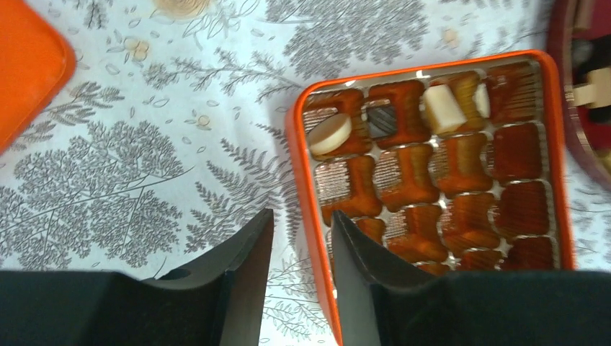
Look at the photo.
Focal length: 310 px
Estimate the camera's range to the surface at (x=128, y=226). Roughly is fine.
~22 centimetres
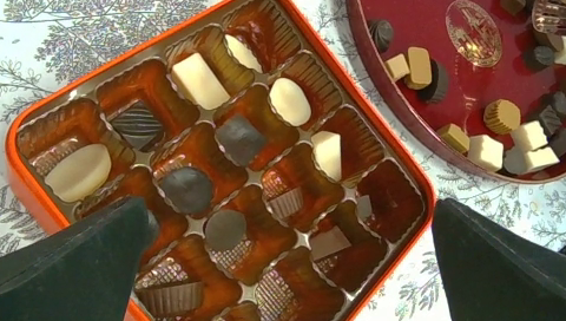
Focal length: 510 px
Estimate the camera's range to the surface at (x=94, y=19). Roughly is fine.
~31 centimetres
